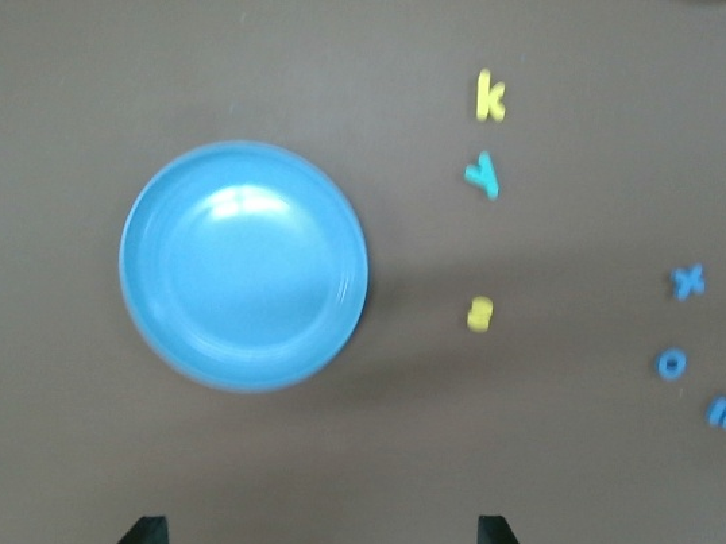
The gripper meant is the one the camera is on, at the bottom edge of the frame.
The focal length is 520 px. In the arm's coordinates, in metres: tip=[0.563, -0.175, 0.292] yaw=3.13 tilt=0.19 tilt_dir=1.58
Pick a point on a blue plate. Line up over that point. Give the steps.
Blue plate: pixel (244, 265)
Spot straight below the gripper: (342, 311)
Gap right in the picture ≈ -0.080 m
Gap up in the picture ≈ 0.039 m
Picture right, in the arm's axes = (cos(yaw), sin(yaw)) = (cos(3.13), sin(3.13)) = (-1.000, 0.012)
Picture up, in the arm's axes = (-sin(yaw), cos(yaw)) = (-0.012, -1.000)
Move = gap right × picture right + gap up × picture up = -0.080 × (-1.000, 0.012) + 0.039 × (-0.012, -1.000) = (0.080, -0.040) m
New position = tip + move = (0.563, -0.175) + (0.080, -0.040) = (0.643, -0.215) m
Distance to move = √(0.080² + (-0.040)²) = 0.089 m
Lined up before moving (within 0.02 m)? 0.089 ≥ 0.02, so no
